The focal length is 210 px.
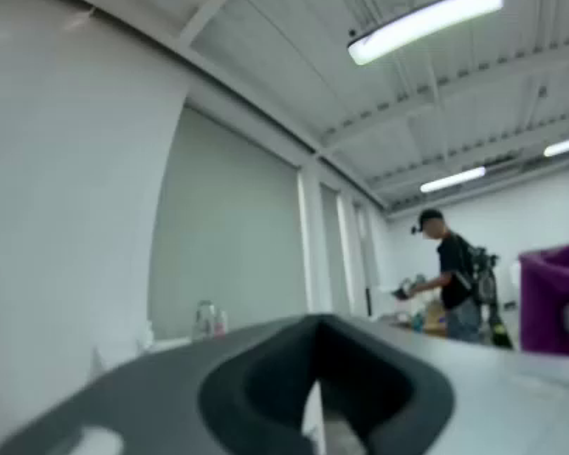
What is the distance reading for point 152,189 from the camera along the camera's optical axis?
116.5cm

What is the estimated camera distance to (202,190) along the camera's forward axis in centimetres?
156.2

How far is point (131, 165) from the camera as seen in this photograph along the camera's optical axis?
1.083 metres

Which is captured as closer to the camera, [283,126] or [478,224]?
[283,126]

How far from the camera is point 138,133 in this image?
112.5cm

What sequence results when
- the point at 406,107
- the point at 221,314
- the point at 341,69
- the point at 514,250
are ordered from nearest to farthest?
the point at 221,314
the point at 341,69
the point at 406,107
the point at 514,250

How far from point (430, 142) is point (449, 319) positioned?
2.540m

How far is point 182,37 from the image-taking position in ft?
3.645

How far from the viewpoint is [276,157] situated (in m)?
2.344

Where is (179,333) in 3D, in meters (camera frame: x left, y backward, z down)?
(0.656, -1.215, 0.651)

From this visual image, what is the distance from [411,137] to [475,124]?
97.4cm

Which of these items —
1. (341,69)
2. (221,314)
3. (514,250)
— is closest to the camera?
(221,314)

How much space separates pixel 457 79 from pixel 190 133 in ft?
8.530

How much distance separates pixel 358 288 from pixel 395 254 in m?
1.970

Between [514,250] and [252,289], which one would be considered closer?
[252,289]

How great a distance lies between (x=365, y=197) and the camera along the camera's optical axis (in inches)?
153.54

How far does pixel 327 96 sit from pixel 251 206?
1362 millimetres

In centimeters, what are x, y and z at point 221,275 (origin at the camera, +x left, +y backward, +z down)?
(46.0, -154.2, 35.0)

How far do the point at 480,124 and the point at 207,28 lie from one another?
11.350ft

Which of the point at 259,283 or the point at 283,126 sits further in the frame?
the point at 283,126

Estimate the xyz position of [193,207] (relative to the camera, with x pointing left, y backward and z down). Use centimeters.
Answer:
(65.3, -148.9, -13.4)

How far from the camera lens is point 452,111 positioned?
74.48 inches

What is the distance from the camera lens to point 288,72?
1650mm
